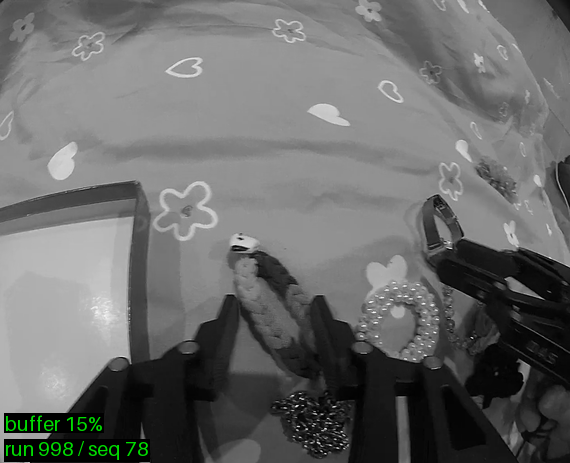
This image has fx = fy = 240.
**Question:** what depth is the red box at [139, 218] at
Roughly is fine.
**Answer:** 114 mm.

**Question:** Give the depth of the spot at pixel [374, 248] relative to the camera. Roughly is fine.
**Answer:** 155 mm.

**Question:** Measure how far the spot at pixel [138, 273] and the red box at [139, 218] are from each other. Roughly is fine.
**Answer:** 29 mm.

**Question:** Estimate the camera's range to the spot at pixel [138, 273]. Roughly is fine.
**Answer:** 106 mm.

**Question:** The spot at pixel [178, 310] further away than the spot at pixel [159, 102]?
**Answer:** No.

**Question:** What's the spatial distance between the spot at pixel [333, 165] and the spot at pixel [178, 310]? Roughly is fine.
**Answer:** 144 mm.

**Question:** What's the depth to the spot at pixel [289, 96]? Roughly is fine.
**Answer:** 195 mm.

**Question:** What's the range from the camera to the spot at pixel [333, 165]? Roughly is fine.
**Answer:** 175 mm.

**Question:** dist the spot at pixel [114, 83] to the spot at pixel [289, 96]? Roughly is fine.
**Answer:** 174 mm.

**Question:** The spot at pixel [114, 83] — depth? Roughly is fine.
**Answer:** 159 mm.

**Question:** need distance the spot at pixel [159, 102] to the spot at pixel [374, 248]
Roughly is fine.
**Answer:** 207 mm.

